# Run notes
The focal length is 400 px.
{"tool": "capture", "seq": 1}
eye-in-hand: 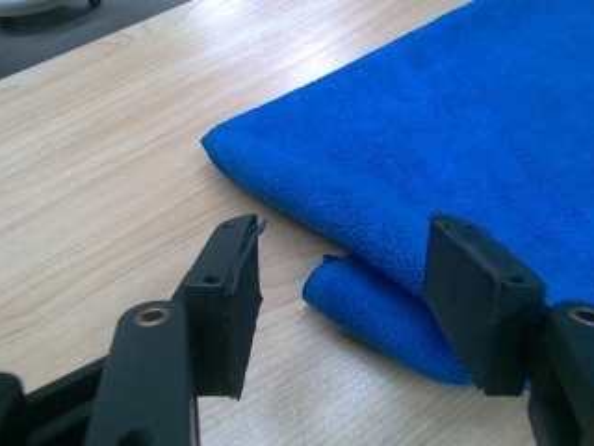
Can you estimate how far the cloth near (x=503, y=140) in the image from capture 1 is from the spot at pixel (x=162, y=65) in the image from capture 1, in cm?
About 21.1 centimeters
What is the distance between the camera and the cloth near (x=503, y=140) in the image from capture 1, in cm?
About 19.2 centimeters
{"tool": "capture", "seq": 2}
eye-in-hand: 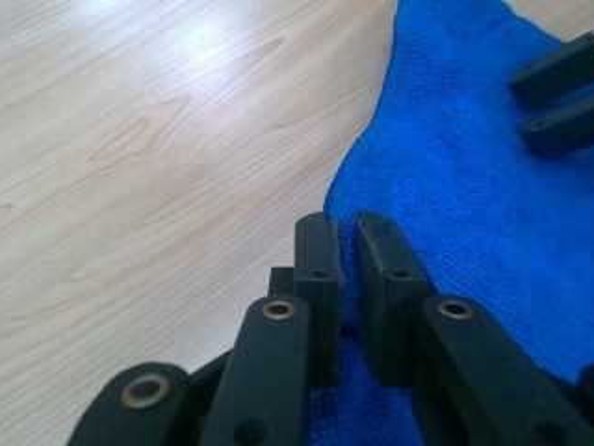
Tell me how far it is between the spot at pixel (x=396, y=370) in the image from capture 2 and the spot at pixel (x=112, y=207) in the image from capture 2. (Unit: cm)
About 14.7 centimeters
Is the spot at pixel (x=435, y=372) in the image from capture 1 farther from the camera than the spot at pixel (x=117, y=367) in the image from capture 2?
No
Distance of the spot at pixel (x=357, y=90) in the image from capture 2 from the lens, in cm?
About 22.2 centimeters
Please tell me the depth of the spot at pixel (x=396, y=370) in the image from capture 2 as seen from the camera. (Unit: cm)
About 8.1 centimeters
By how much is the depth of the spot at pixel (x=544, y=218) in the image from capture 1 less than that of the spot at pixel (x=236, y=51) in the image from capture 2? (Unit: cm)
7.3 centimeters
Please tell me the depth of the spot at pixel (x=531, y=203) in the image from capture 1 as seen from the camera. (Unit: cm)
About 17.1 centimeters
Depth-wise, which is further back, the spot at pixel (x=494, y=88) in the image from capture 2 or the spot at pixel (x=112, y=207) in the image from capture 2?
The spot at pixel (x=494, y=88) in the image from capture 2
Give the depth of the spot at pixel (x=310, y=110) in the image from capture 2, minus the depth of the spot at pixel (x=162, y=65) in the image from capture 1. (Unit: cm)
-5.1 centimeters
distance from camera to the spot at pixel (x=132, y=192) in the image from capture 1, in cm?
About 20.2 centimeters
